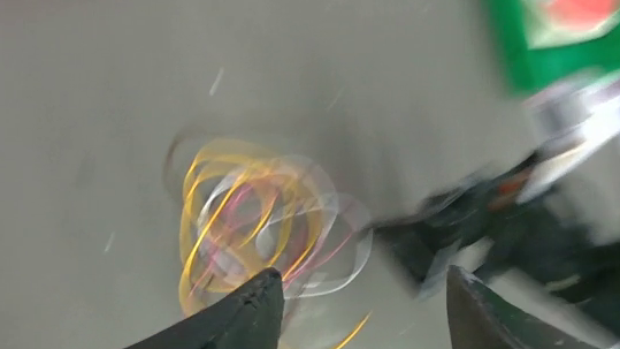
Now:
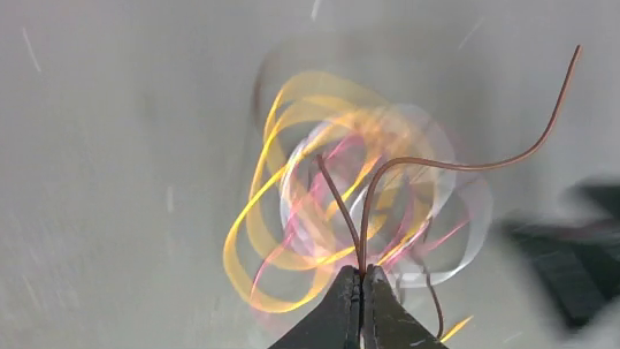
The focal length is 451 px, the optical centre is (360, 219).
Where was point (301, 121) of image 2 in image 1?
[215, 174]
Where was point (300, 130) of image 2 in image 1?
[214, 181]
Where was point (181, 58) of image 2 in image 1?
[114, 136]
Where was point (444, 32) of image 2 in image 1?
[314, 101]
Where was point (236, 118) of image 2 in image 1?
[161, 176]
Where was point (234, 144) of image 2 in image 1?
[161, 196]
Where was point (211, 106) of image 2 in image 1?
[140, 169]
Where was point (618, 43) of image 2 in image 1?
[445, 97]
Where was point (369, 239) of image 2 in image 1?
[277, 257]
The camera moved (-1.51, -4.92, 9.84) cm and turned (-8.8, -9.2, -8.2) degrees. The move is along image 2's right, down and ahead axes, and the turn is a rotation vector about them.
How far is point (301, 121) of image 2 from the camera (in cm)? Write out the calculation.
Match in image 1: (215, 174)
Lens distortion: small
Without the rotation = (215, 174) rotated by (8.8, 9.2, 8.2) degrees = (301, 90)
Shift in y = 90 - 121 = -31 px
Pixels from centre = 90 - 219 = -129 px
Depth = (focal length · move down - pixels from centre · move ahead) / shift = (451 · (-4.92) - (-129) · 9.84) / (-31) = (-2218.92 - (-1269.36)) / (-31) = -949.56 / (-31) = 30.6 cm
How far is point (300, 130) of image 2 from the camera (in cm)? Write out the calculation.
Match in image 1: (214, 181)
Lens distortion: small
Without the rotation = (214, 181) rotated by (8.8, 9.2, 8.2) degrees = (299, 97)
Shift in y = 97 - 130 = -33 px
Pixels from centre = 97 - 219 = -122 px
Depth = (focal length · move down - pixels from centre · move ahead) / shift = (451 · (-4.92) - (-122) · 9.84) / (-33) = (-2218.92 - (-1200.48)) / (-33) = -1018.44 / (-33) = 30.9 cm
